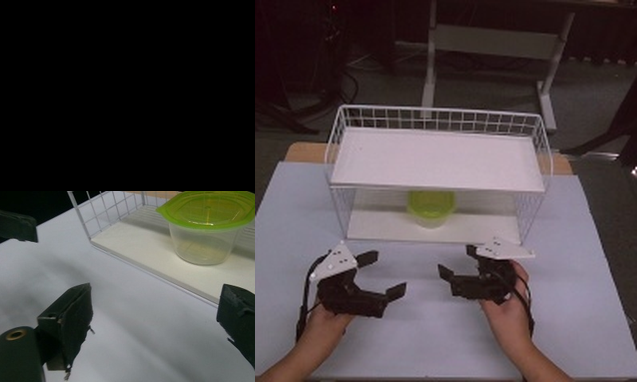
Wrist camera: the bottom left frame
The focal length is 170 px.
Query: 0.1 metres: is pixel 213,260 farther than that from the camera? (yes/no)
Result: yes
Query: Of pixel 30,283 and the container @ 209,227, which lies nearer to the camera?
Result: the container @ 209,227
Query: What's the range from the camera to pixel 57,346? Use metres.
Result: 0.068 metres
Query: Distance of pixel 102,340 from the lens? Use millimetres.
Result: 191 millimetres
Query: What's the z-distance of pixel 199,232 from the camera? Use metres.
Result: 0.169 metres
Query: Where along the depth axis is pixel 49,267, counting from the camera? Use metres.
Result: 0.309 metres
